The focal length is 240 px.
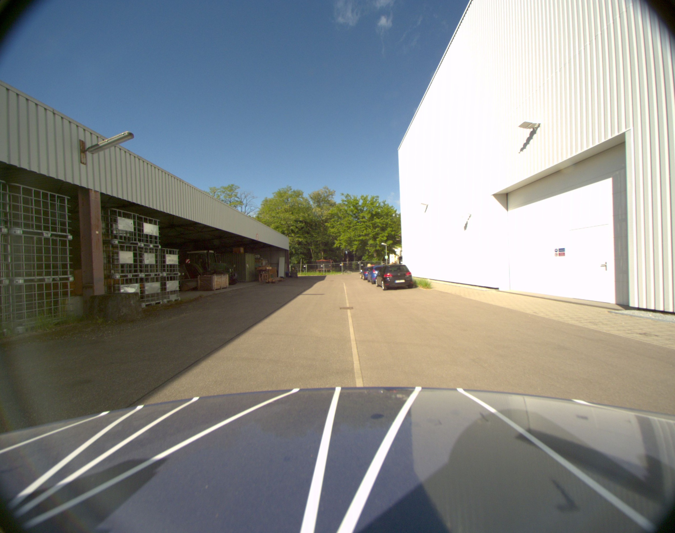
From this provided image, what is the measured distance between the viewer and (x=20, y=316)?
20.6 feet

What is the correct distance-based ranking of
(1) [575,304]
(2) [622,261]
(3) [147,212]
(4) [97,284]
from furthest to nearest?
1. (3) [147,212]
2. (1) [575,304]
3. (4) [97,284]
4. (2) [622,261]

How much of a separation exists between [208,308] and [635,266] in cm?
1304

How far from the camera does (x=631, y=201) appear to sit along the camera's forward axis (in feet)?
18.3

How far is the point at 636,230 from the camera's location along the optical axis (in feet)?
18.1

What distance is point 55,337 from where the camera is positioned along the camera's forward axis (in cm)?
571

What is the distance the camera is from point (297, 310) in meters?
8.99

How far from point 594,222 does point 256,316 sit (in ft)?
35.4

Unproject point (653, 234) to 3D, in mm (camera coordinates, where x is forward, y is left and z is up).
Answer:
(5234, -6945, 768)

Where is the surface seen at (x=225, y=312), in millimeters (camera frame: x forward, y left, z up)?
(8820, 4225, -1601)

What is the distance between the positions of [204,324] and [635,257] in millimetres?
11106

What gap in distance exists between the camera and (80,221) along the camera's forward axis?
277 inches

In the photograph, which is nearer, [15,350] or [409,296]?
[15,350]

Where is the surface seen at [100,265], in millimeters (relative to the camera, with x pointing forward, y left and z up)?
(7256, 7311, 125)

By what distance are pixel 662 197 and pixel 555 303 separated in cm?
392

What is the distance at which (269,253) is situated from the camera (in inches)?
1324

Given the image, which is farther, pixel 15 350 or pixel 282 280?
pixel 282 280

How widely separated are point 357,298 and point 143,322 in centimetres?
859

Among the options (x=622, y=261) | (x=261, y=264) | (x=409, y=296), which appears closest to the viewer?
(x=622, y=261)

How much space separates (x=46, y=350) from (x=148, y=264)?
15.8ft

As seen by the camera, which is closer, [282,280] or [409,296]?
[409,296]

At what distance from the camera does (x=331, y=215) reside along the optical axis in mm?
48295

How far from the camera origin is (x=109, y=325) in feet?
21.8
